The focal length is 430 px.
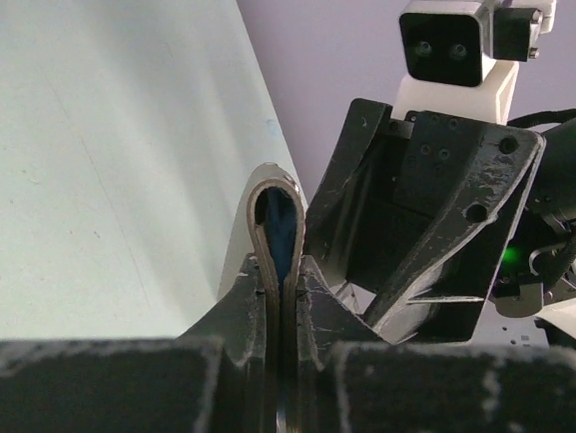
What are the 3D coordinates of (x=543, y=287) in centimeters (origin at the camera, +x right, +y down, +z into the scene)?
(17.1, 4.7, 28.5)

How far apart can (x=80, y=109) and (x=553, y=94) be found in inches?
26.11

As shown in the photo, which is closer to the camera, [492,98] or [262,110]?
[492,98]

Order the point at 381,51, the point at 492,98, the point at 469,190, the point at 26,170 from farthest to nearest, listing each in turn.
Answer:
the point at 381,51, the point at 26,170, the point at 492,98, the point at 469,190

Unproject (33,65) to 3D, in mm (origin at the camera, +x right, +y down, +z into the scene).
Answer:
(-238, -141, 398)

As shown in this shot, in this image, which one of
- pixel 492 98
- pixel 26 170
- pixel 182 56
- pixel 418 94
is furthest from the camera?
pixel 182 56

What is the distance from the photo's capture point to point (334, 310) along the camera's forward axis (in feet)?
0.313

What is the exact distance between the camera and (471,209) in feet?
0.594

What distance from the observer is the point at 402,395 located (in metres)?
0.032

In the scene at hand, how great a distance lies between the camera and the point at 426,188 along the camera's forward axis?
0.214 m

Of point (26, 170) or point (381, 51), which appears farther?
point (381, 51)

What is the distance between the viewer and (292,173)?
802 mm

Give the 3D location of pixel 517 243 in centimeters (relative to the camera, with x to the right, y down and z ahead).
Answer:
(15.5, 1.8, 28.7)

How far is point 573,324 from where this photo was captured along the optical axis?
0.377 meters

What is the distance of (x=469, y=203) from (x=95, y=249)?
346 millimetres

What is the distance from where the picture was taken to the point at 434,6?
0.653 feet

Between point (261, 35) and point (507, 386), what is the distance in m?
0.880

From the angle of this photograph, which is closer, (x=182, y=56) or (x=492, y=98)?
(x=492, y=98)

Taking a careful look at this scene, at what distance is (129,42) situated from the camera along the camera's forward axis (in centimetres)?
51.7

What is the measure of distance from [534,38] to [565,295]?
0.210 meters

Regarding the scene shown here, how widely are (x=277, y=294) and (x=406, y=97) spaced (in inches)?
6.58

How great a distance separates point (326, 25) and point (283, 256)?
2.480ft

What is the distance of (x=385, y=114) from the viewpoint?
0.218 m
